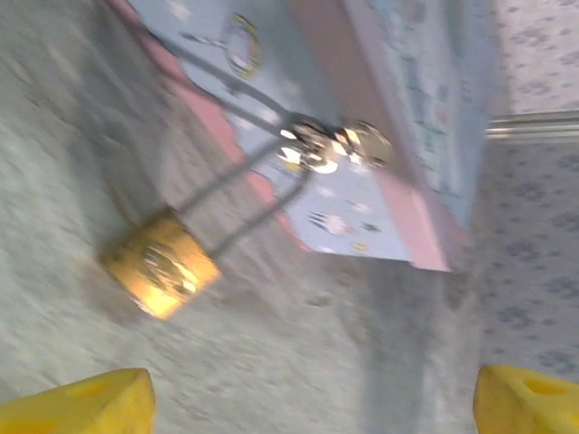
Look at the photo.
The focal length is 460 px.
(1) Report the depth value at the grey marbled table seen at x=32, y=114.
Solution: 12.1 centimetres
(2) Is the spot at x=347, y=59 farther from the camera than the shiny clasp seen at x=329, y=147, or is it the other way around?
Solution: the shiny clasp seen at x=329, y=147
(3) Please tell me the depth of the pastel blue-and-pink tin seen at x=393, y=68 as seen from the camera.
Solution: 13.0 centimetres
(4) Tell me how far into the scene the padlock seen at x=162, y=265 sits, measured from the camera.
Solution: 13.7 centimetres
